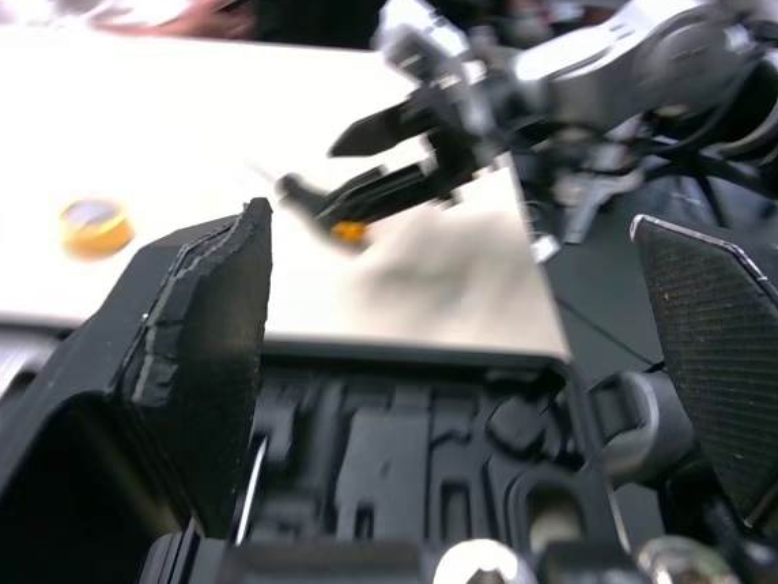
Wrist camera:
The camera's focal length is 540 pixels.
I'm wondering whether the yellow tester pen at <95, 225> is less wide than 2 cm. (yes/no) no
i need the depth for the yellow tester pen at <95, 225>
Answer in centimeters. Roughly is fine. 35 cm
